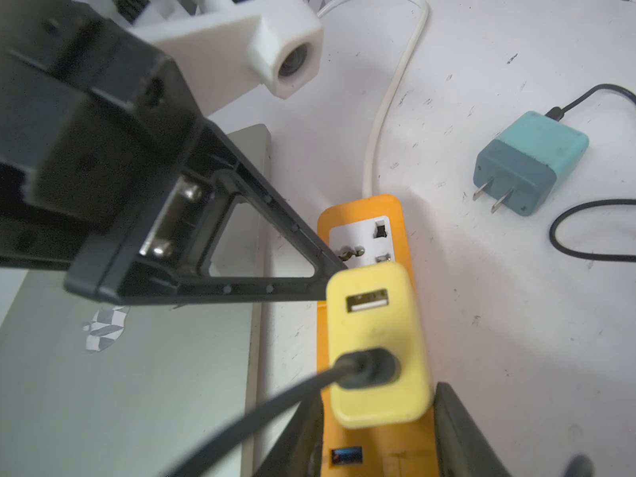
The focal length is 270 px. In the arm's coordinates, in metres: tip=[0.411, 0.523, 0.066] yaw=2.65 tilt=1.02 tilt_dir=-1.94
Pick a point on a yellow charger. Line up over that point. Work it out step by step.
Yellow charger: pixel (373, 330)
Where the gripper would land: (353, 397)
Offset right in the picture: about 0.009 m
Offset up in the picture: about 0.016 m
Picture right, in the arm's axes = (cos(yaw), sin(yaw)) = (cos(2.65), sin(2.65)) = (-0.882, 0.472)
Picture up, in the arm's axes = (-sin(yaw), cos(yaw)) = (-0.472, -0.882)
Move = offset right * picture right + offset up * picture up = 0.009 * (-0.882, 0.472) + 0.016 * (-0.472, -0.882) = (-0.015, -0.010) m
Goal = tip + move = (0.411, 0.523) + (-0.015, -0.010) = (0.396, 0.513) m
Length of the move = sqrt((-0.015)^2 + (-0.010)^2) = 0.018 m
Lined up to begin with (within 0.02 m)? 0.018 < 0.02, so yes
